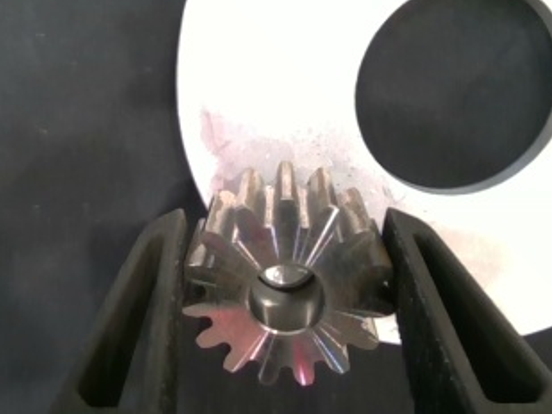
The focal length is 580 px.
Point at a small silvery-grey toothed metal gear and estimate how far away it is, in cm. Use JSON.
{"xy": [286, 261], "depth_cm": 10.8}
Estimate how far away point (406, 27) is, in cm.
14.0
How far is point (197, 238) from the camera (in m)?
0.115
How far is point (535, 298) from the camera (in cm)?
15.4
